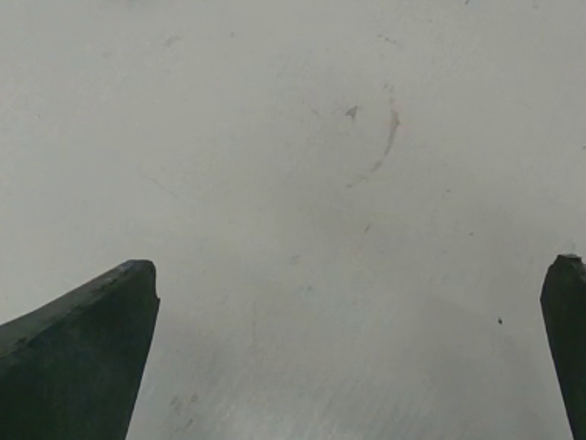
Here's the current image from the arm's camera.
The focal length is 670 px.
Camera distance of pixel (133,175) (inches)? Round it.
9 in

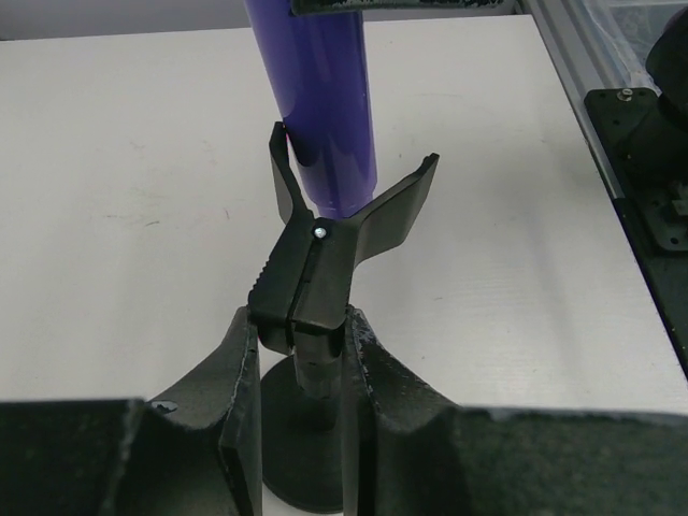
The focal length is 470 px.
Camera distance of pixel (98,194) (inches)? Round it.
17 in

